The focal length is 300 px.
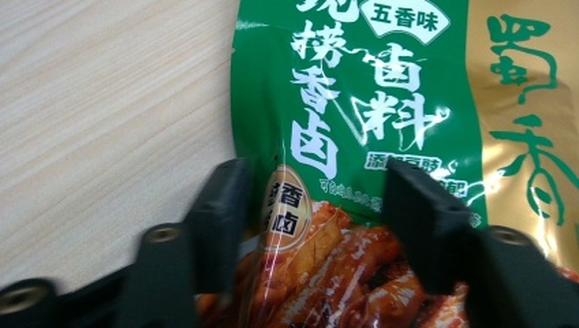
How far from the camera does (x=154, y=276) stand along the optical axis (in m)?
0.052

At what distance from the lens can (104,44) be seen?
0.141m

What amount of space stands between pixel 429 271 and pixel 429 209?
0.014m

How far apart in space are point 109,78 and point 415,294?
14.7 centimetres

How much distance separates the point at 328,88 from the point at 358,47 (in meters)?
0.027

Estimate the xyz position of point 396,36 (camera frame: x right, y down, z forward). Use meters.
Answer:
(0.048, -0.057, 0.131)

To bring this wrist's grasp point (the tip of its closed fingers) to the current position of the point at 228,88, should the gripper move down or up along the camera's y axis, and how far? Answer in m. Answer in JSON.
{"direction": "up", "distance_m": 0.041}

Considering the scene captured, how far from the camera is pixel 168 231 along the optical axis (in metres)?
0.064

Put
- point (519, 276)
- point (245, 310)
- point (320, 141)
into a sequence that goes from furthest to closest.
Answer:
1. point (320, 141)
2. point (245, 310)
3. point (519, 276)

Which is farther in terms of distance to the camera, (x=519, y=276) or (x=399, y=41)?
(x=399, y=41)

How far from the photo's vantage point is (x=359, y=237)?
0.285ft

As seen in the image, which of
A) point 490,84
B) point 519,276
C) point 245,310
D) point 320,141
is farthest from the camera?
point 490,84

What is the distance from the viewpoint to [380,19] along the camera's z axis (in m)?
0.133

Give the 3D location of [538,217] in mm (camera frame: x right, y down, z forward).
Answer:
(75, 16, 89)

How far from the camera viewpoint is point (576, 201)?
0.107 meters

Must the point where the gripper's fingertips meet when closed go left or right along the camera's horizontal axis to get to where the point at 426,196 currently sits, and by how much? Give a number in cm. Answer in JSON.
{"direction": "right", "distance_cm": 2.3}

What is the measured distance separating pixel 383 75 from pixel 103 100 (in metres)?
0.121

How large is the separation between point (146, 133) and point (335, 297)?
0.316 feet

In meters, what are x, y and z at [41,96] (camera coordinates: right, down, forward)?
(-0.109, -0.030, 0.129)

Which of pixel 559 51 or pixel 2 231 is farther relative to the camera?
pixel 559 51

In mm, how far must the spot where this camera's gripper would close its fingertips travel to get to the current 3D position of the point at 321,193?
16

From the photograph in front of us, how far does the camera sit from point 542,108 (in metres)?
0.122

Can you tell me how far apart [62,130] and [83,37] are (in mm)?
51

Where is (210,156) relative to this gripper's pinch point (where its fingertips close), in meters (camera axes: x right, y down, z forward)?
(-0.041, -0.011, 0.005)

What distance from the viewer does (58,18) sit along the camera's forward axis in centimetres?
14.7

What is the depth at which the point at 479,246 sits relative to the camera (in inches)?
2.39

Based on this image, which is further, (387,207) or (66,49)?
(66,49)
